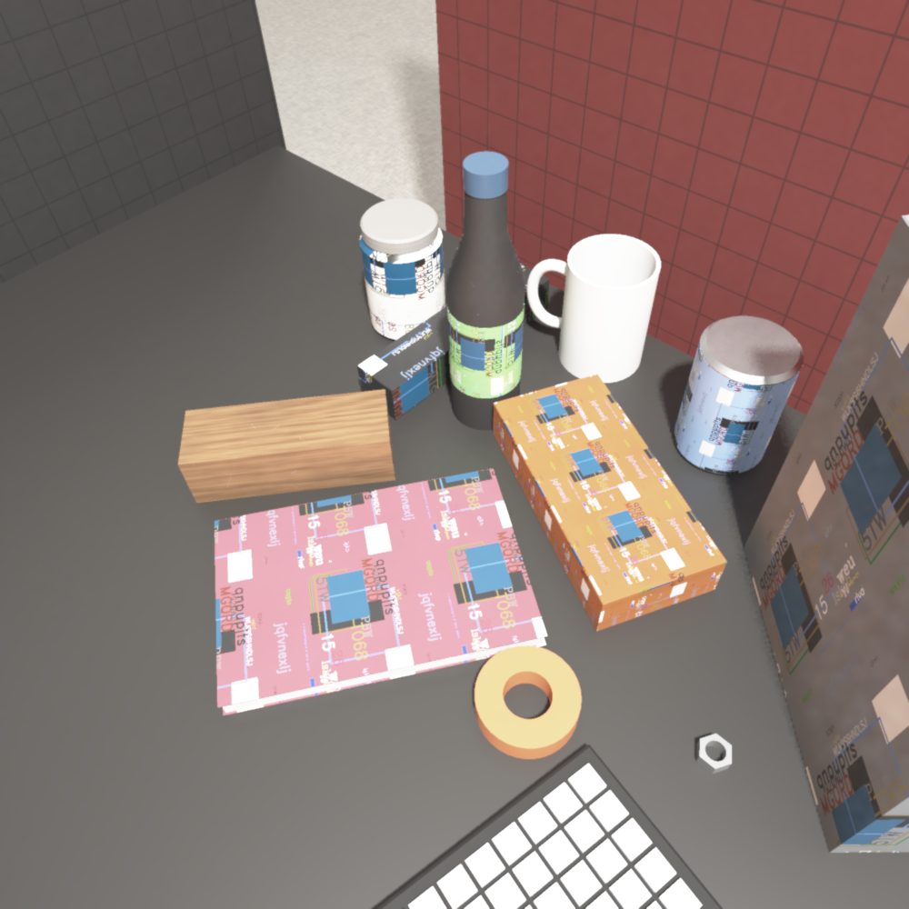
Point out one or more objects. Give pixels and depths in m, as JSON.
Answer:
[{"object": "bottle", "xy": [484, 297], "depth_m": 0.553}, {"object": "mug", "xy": [602, 312], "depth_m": 0.633}]

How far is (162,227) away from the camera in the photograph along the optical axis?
876 mm

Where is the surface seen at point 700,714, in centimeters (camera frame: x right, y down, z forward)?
(16.0, 16.9, 49.7)

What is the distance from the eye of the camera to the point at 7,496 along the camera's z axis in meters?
0.630

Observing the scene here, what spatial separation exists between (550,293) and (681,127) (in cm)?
34.1

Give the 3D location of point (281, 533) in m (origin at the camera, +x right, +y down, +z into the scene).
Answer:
(-0.132, 0.060, 0.581)

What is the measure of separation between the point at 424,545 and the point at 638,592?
15.9cm

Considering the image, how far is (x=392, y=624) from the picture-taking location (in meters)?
0.528

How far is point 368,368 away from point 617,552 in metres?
0.269

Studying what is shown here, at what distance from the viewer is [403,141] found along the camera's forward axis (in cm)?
239.4

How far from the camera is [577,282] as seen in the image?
0.629 meters

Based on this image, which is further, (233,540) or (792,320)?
(792,320)

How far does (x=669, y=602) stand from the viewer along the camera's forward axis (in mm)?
542

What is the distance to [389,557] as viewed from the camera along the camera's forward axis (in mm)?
564

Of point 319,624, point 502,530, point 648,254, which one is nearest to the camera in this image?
point 319,624

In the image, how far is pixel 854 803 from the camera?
1.352ft

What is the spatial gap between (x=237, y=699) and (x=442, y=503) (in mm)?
204

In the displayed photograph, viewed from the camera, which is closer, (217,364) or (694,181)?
(217,364)
